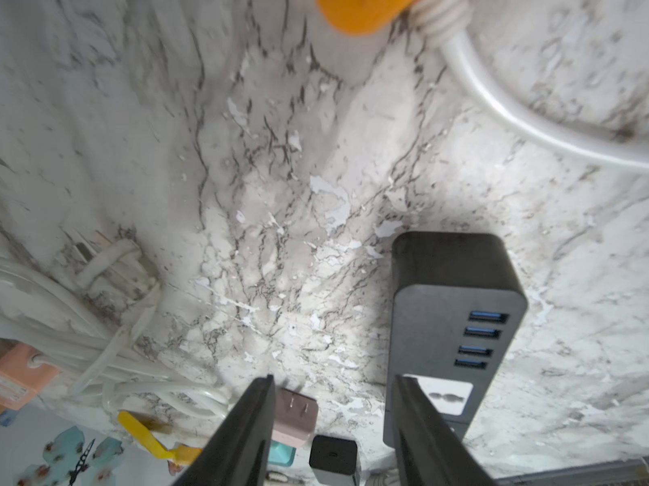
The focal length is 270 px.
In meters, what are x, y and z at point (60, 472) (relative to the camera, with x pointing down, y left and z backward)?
(0.386, 0.475, -0.493)

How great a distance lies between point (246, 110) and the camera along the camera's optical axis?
10.8 centimetres

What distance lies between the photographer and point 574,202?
0.342 feet

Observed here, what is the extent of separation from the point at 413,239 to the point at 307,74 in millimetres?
75

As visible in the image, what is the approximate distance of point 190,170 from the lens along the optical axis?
0.130 meters

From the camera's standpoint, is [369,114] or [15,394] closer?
[369,114]

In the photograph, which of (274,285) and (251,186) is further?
(274,285)

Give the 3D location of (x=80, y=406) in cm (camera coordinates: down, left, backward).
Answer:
(22.6, 36.0, -40.5)

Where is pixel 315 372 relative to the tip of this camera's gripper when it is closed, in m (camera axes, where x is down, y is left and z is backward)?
(0.047, 0.008, -0.122)

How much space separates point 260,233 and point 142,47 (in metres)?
0.084

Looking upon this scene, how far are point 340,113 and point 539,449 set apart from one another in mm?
289

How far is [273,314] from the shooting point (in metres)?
0.183

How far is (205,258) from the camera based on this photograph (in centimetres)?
16.4

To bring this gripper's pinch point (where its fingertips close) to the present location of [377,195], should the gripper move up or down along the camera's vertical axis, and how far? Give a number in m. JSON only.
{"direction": "up", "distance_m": 0.069}

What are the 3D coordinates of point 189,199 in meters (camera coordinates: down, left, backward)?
(-0.021, 0.069, -0.140)

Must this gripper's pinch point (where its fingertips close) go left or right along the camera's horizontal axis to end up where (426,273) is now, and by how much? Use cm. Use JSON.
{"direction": "right", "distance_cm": 3.9}

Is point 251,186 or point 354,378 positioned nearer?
point 251,186

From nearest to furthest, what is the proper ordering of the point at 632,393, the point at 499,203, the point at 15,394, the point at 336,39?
the point at 336,39
the point at 499,203
the point at 632,393
the point at 15,394

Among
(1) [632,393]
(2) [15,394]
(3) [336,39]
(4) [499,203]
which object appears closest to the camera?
(3) [336,39]

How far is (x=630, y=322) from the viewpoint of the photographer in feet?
0.431

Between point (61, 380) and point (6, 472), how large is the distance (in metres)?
0.301

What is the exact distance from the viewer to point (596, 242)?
0.112m

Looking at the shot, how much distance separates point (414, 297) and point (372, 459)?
0.937ft

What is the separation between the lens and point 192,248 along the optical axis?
16.1 centimetres

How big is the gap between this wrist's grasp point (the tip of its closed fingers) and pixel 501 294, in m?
0.071

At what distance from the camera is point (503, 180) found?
0.105 metres

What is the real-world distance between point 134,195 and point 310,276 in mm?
103
